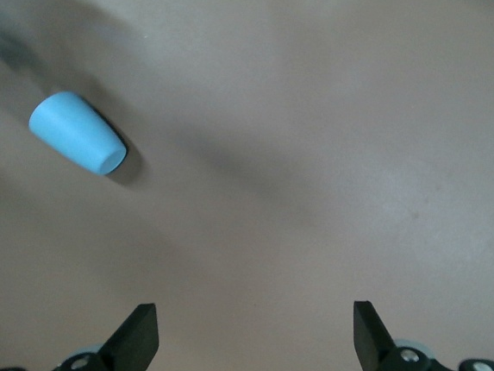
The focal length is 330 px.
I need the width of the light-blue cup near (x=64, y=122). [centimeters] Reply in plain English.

In reality, the light-blue cup near (x=64, y=122) is 7.2 cm wide.

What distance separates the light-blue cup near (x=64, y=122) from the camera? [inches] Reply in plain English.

In this image, the depth of the light-blue cup near (x=64, y=122) is roughly 17.0 in.

